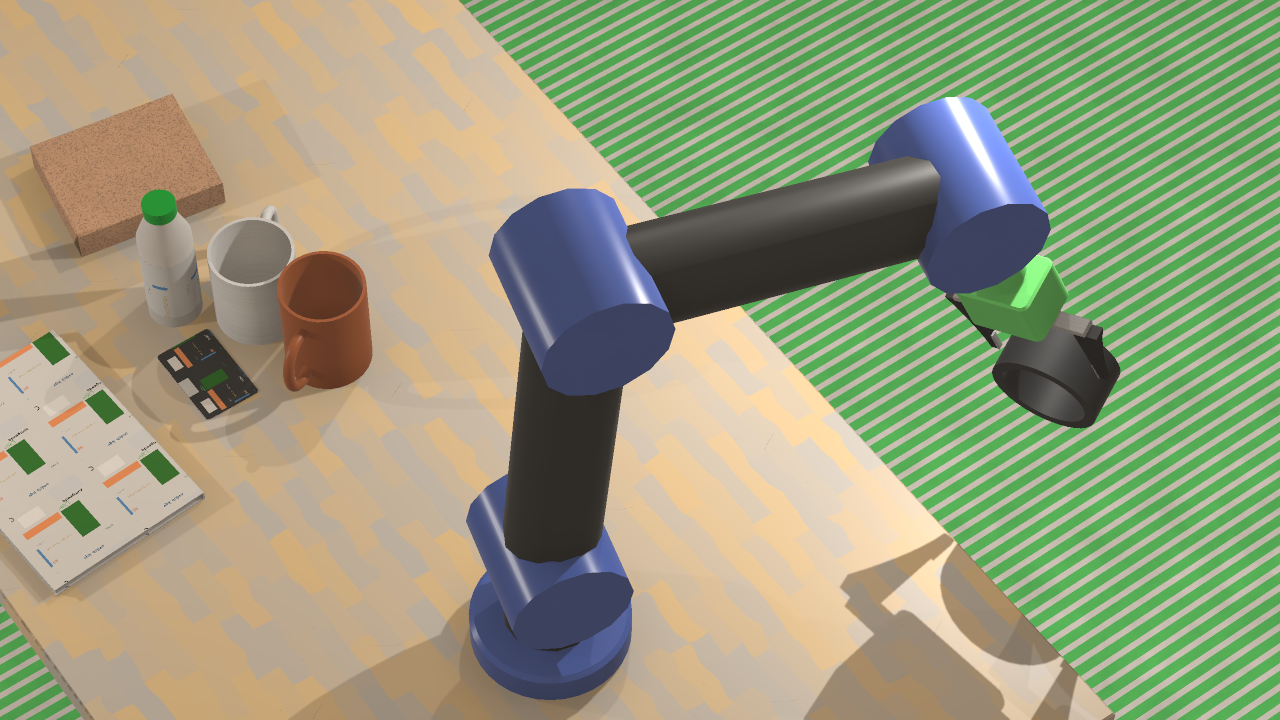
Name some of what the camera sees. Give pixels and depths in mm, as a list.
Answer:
- book [77,467]: 2950 mm
- mug [249,276]: 3078 mm

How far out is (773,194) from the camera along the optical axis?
8.369ft

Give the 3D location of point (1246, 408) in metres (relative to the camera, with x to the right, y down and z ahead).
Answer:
(0.683, 0.055, 3.818)

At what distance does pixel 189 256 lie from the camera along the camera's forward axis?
2.988m

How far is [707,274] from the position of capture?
2500mm

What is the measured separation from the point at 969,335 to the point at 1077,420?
103.6cm

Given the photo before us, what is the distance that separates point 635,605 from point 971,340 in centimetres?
108.2

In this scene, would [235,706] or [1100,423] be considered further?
[1100,423]

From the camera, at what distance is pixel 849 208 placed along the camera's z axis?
255.3 centimetres

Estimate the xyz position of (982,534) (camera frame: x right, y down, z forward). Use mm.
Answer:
(375, 191, 3716)

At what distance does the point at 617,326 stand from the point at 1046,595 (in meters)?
1.334

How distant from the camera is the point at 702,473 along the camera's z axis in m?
2.964

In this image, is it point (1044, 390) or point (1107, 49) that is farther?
point (1107, 49)

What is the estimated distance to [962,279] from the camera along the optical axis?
2626mm

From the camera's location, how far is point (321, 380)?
118.22 inches

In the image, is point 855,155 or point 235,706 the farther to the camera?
point 855,155

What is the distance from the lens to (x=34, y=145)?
10.282 ft

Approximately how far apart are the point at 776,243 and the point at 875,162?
0.532ft
